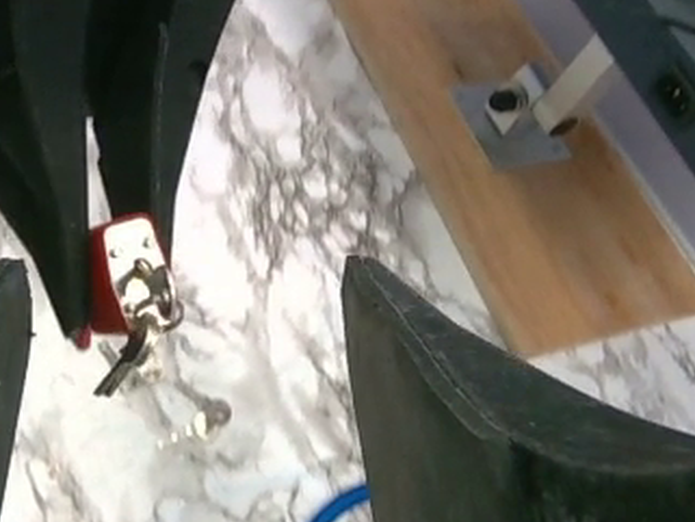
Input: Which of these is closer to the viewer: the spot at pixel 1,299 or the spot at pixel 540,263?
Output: The spot at pixel 1,299
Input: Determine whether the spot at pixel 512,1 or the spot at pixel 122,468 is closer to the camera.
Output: The spot at pixel 122,468
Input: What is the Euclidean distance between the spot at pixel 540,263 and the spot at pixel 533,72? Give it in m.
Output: 0.17 m
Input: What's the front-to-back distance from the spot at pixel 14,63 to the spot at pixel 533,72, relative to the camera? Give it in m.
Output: 0.56 m
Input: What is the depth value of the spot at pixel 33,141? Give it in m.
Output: 0.22 m
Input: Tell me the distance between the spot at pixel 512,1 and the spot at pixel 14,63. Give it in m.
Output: 0.82 m
